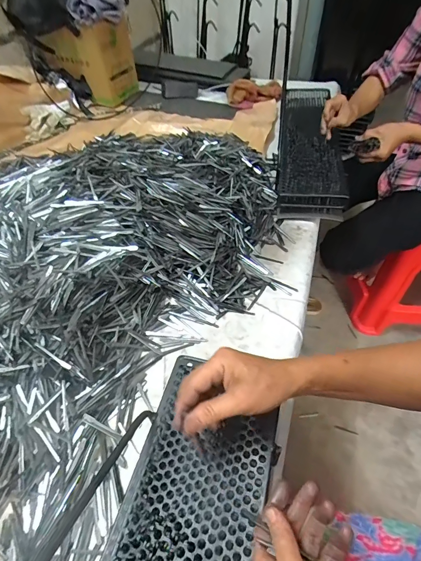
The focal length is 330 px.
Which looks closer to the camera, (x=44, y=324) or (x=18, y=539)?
(x=18, y=539)

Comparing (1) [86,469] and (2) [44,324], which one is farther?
(2) [44,324]

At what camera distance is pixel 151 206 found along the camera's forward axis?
0.655 metres

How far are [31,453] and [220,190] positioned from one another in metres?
0.599

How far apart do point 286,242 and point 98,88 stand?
3.136 ft

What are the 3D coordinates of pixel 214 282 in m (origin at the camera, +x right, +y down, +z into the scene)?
(0.007, 0.004, 0.623)

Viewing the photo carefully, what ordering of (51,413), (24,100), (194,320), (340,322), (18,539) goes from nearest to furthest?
(18,539), (51,413), (194,320), (24,100), (340,322)

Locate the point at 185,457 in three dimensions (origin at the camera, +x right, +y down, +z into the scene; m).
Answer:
(-0.028, 0.204, 0.382)

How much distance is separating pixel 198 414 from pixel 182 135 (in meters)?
0.966

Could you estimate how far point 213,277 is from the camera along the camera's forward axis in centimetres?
62.8

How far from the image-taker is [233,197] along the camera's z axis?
761 mm

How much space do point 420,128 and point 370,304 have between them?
0.646 meters

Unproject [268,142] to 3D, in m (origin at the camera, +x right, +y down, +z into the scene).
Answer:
(0.188, -0.450, 1.078)

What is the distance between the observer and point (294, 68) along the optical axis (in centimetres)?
181.8

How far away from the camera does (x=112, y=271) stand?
1.836 feet

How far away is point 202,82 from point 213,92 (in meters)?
0.062

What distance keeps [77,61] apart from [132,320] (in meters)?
1.045

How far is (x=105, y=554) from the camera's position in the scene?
32.2cm

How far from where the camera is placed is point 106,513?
399 millimetres

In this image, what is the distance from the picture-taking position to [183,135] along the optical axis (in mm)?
1072

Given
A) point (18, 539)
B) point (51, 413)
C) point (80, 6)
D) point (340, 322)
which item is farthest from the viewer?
point (340, 322)

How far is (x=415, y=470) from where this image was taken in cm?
98.3
